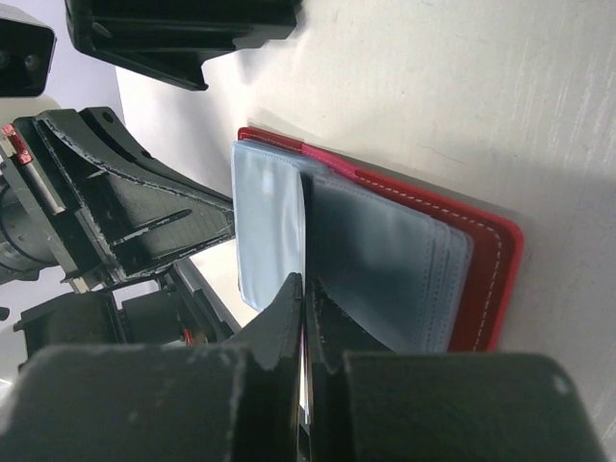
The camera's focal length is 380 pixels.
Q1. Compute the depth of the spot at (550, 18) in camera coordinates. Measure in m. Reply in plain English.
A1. The depth of the spot at (550, 18) is 0.075 m.

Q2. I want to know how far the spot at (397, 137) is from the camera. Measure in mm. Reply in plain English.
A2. Seen from the camera, the spot at (397, 137) lies at a depth of 117 mm.

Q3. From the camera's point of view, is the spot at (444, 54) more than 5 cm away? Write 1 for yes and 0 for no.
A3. 1

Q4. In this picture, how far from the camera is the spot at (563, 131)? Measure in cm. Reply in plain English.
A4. Looking through the camera, the spot at (563, 131) is about 7.8 cm away.

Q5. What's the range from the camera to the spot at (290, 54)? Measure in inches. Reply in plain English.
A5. The distance from the camera to the spot at (290, 54) is 6.1 in.

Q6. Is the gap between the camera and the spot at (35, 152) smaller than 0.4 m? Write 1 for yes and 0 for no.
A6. 1

